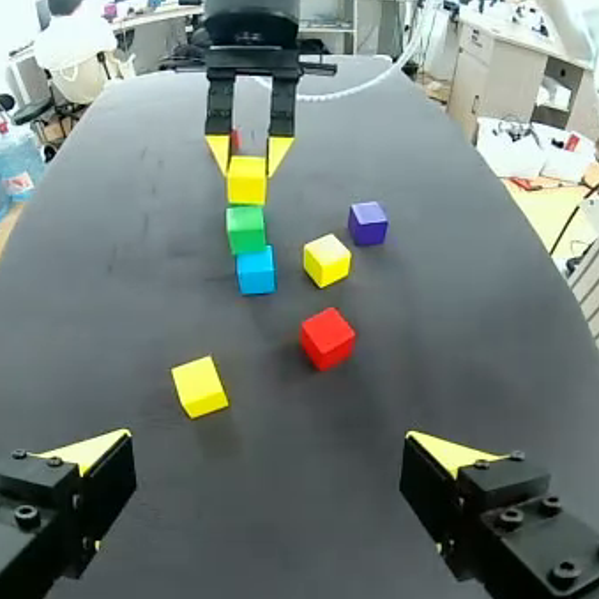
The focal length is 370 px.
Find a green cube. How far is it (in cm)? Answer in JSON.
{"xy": [242, 218], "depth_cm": 30.7}
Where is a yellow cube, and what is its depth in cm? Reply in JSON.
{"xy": [197, 377], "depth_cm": 25.6}
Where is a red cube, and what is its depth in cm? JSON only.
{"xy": [326, 333], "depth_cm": 27.0}
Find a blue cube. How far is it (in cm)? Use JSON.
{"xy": [255, 265], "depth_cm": 31.2}
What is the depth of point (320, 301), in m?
0.33
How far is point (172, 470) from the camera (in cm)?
24.3
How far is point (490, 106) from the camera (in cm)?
158.6
